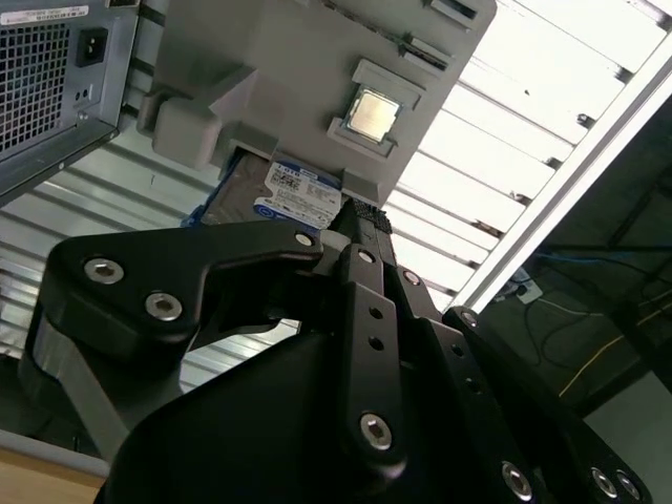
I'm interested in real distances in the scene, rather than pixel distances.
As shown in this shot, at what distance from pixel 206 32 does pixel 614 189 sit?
4.232 feet

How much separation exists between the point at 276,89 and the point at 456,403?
30.5 centimetres

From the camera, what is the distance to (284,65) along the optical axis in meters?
0.320

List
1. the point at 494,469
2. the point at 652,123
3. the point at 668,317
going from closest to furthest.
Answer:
1. the point at 494,469
2. the point at 652,123
3. the point at 668,317

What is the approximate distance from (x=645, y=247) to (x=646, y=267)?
121 mm

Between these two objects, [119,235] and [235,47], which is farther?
[235,47]

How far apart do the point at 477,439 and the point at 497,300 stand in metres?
1.502

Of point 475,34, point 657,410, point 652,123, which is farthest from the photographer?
point 657,410

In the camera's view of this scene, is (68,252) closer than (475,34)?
Yes

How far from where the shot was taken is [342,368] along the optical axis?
0.074 meters

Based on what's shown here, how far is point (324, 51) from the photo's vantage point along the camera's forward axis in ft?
1.028

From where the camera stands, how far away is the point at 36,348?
77 mm

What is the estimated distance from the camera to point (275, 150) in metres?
0.350

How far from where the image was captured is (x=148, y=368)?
0.229ft

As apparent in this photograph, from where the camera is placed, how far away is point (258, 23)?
30.6 cm

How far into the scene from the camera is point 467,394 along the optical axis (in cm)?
8.0

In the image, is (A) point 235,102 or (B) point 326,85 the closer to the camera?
(A) point 235,102

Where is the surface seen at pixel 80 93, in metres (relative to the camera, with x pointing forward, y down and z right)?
(0.302, -0.115, -0.186)

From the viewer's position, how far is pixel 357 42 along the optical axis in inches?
12.15

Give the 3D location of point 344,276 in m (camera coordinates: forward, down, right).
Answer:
(0.108, 0.007, 0.003)

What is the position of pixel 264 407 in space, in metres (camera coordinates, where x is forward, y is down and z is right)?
(0.067, 0.026, -0.011)

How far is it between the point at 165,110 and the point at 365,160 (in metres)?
0.188
